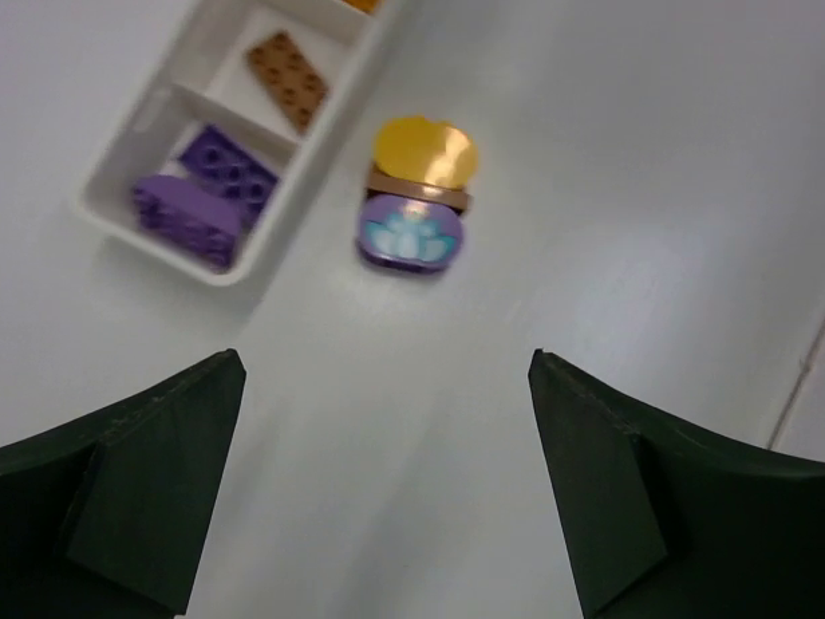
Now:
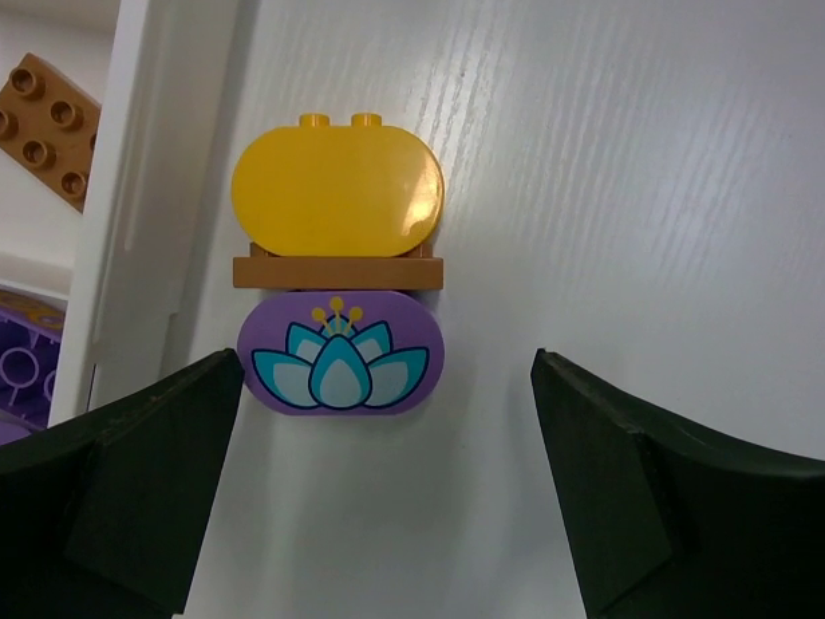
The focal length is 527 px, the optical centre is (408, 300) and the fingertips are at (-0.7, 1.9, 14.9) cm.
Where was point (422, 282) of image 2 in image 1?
[459, 204]
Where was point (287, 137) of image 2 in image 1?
[407, 122]
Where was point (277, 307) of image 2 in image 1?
[384, 201]
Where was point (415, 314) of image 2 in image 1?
[453, 220]
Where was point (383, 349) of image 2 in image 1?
[434, 233]
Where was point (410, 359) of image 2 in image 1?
[447, 241]
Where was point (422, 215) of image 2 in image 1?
[465, 170]
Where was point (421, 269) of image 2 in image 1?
[459, 198]
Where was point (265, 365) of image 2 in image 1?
[371, 229]
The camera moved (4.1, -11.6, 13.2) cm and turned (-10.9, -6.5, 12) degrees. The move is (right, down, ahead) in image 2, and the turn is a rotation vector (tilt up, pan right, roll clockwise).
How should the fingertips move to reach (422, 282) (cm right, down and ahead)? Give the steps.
Match in image 1: (459, 204)
Lens distortion: small
With the camera's turn undone = (459, 204) rotated by (10.9, 6.5, -12) degrees = (491, 78)
Disparity in y = 78 - 282 = -204 px
Pixels from centre = 78 - 300 = -222 px
Depth = (focal length · move down - pixels from centre · move ahead) / disparity = (527 · (-11.6) - (-222) · 13.2) / (-204) = (-6113.2 - (-2930.4)) / (-204) = -3182.8 / (-204) = 15.6 cm
Right of the camera = (x - centre x) · depth / focal length = (422 - 408) · 15.6 / 527 = 0.4 cm
Down from the camera = (y - centre y) · depth / focal length = (282 - 300) · 15.6 / 527 = -0.5 cm
From the fingertips = (right, down, depth) - fingertips = (0.4, -0.5, 15.6) - (-0.7, 1.9, 14.9) = (1.1, -2.4, 0.7) cm
If I closed now, would that point be between the fingertips? no
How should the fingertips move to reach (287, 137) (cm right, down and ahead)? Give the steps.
Match in image 1: (407, 122)
Lens distortion: small
With the camera's turn undone = (407, 122) rotated by (10.9, 6.5, -12) degrees = (418, -1)
Disparity in y = -1 - 137 = -138 px
Pixels from centre = -1 - 300 = -301 px
Depth = (focal length · move down - pixels from centre · move ahead) / disparity = (527 · (-11.6) - (-301) · 13.2) / (-138) = (-6113.2 - (-3973.2)) / (-138) = -2140 / (-138) = 15.5 cm
Right of the camera = (x - centre x) · depth / focal length = (287 - 408) · 15.5 / 527 = -3.6 cm
Down from the camera = (y - centre y) · depth / focal length = (137 - 300) · 15.5 / 527 = -4.8 cm
From the fingertips = (right, down, depth) - fingertips = (-3.6, -4.8, 15.5) - (-0.7, 1.9, 14.9) = (-2.9, -6.7, 0.6) cm
If I closed now, would that point be between the fingertips? no
